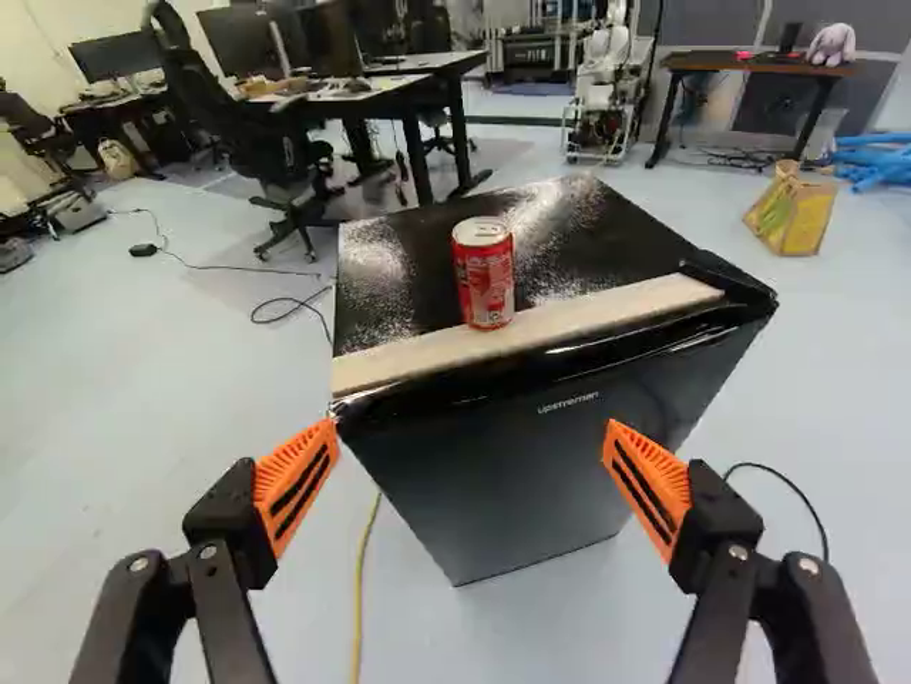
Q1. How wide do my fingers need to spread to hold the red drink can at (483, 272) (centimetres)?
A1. about 5.5 centimetres

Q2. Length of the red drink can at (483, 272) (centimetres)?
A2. about 11.0 centimetres

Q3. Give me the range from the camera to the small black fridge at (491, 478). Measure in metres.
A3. about 0.457 metres

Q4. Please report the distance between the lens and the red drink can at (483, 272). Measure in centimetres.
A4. about 31.0 centimetres

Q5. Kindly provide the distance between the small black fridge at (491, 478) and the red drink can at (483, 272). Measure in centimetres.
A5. about 28.0 centimetres

